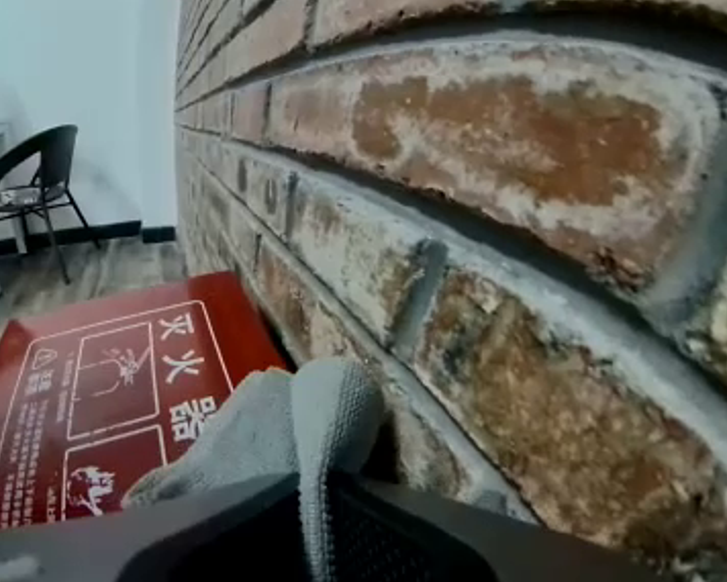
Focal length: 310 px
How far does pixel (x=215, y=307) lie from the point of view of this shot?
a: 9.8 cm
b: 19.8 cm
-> b
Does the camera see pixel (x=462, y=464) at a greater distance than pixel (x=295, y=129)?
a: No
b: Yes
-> a
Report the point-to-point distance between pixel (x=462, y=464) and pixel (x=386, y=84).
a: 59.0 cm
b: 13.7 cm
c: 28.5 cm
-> b
